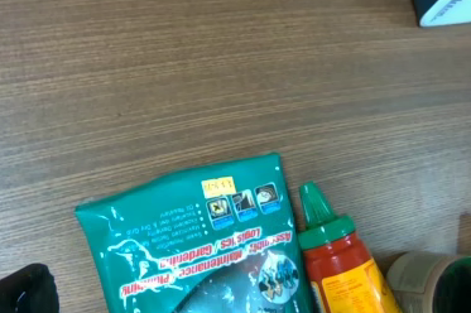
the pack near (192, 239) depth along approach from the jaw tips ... 13.7cm.
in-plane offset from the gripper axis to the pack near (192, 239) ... Left: 3.9cm, down: 9.9cm.
